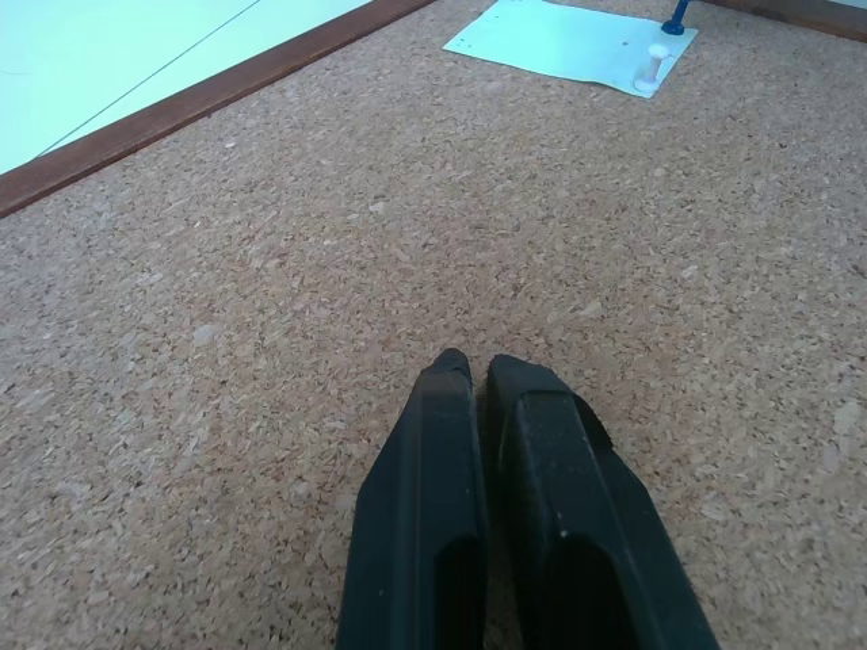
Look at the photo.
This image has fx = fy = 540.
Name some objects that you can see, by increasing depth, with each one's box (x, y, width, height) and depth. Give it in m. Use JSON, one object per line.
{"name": "white push pin", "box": [634, 43, 37, 49], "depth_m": 0.163}
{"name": "blue push pin", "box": [661, 0, 29, 35], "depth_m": 0.180}

